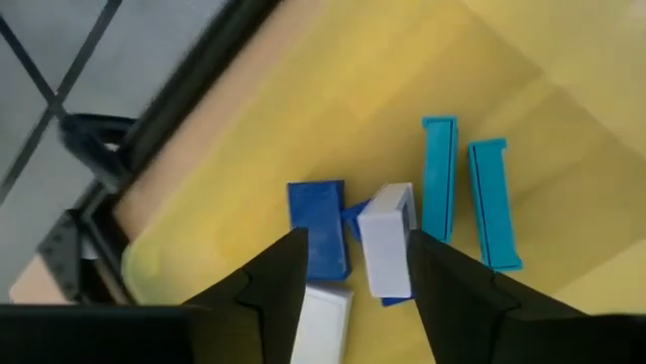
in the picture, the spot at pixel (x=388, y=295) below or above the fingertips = below
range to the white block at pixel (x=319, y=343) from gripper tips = 129 millimeters
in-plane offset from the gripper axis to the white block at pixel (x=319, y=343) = left: 15 millimeters; down: 110 millimeters
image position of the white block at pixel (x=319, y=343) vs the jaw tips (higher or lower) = lower
